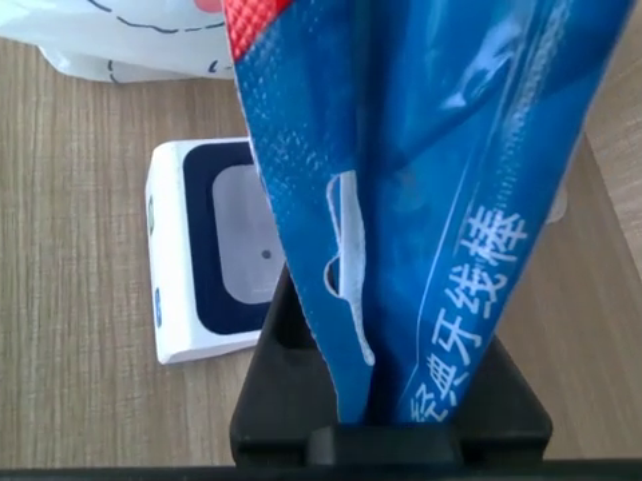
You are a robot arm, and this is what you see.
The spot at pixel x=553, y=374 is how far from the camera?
282 millimeters
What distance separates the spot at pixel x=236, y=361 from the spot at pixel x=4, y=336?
103 millimeters
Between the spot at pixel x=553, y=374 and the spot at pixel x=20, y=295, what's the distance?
305 millimeters
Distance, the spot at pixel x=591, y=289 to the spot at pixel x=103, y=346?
322 millimeters
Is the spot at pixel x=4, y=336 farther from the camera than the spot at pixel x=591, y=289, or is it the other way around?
the spot at pixel x=591, y=289
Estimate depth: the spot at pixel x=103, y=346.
203 millimeters
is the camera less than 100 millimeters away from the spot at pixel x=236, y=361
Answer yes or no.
no
